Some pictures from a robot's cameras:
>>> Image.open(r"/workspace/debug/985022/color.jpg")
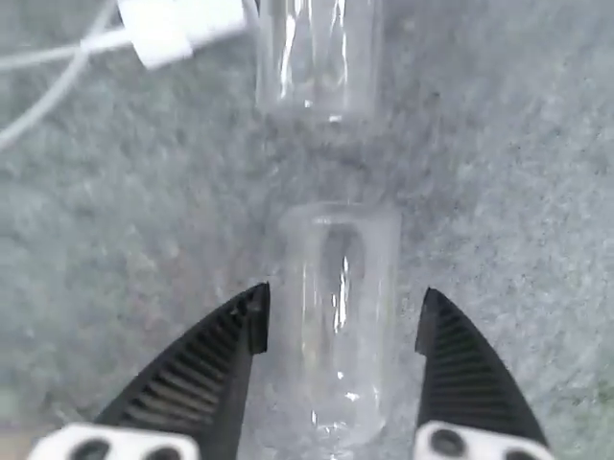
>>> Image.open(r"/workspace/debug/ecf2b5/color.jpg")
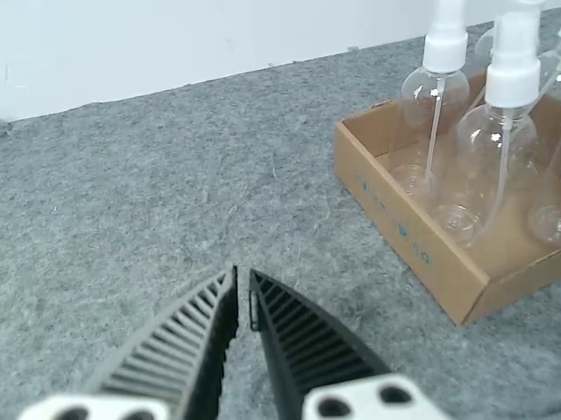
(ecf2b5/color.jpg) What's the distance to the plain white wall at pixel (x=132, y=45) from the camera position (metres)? 0.475
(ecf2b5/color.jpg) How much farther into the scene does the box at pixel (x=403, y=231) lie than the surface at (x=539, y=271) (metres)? 0.035
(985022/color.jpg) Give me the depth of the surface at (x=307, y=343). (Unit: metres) 0.188
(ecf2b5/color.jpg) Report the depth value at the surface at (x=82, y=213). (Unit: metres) 0.354
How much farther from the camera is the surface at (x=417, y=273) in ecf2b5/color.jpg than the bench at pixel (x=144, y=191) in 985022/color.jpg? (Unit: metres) 0.110
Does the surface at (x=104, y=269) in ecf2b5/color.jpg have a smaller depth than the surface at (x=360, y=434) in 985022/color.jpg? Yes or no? No
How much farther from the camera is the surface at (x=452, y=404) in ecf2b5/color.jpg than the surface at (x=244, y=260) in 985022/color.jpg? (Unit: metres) 0.045
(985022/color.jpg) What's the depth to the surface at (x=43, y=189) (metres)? 0.155
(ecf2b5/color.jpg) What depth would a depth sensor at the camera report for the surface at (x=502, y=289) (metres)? 0.228
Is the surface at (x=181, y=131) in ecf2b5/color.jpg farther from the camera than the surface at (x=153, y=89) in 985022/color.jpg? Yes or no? Yes
